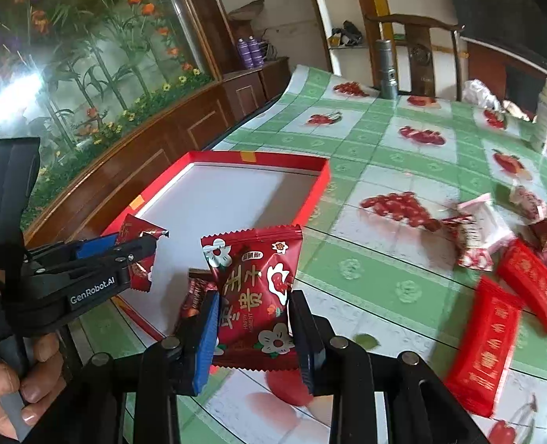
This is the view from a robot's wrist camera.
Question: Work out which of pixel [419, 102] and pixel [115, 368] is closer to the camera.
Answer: Pretty sure it's pixel [115, 368].

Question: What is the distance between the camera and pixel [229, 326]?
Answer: Maybe 9.8 centimetres.

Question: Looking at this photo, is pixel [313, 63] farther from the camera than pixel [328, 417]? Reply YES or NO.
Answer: YES

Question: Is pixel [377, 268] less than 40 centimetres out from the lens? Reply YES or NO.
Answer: YES

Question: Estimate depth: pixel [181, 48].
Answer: Roughly 104.4 centimetres from the viewpoint.

